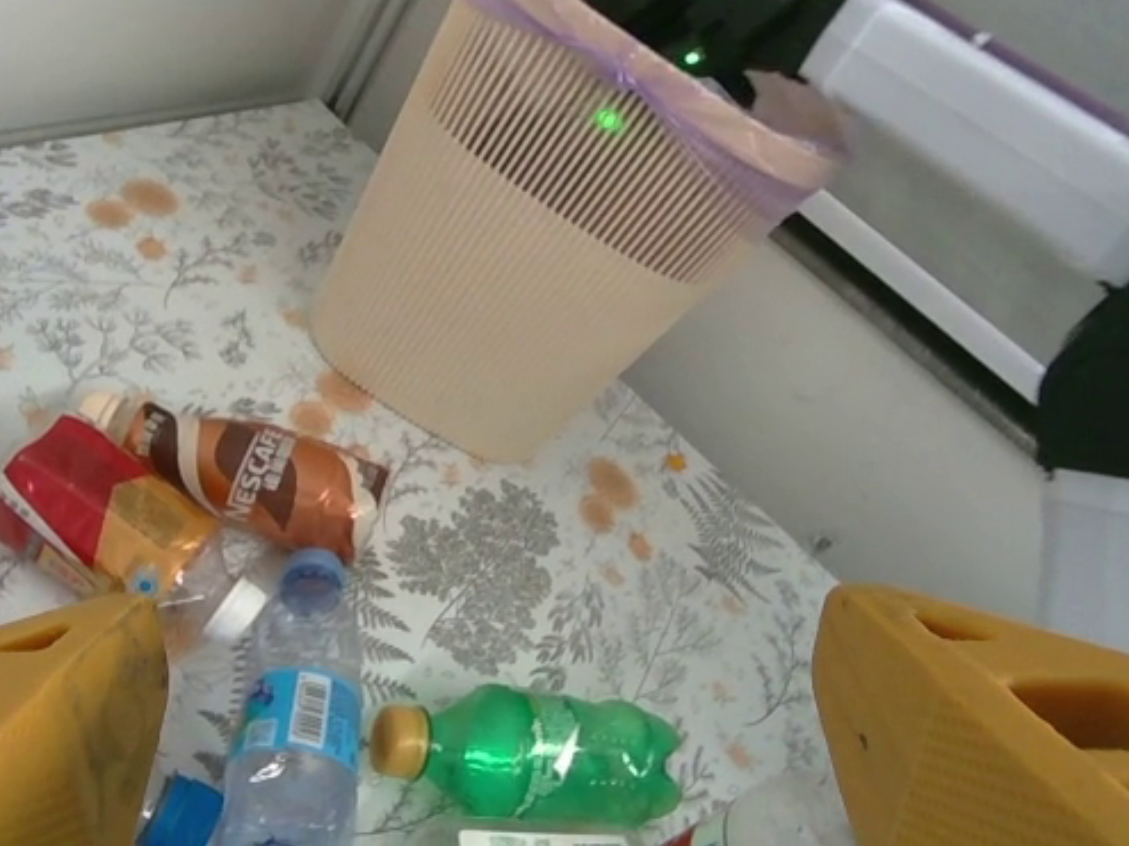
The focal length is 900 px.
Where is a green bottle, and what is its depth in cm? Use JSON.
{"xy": [550, 753], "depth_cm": 41.5}
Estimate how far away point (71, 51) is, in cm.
67.5
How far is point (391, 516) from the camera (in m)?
0.548
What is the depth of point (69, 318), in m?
0.530
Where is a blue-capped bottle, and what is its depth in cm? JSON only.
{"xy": [288, 698], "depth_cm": 35.9}
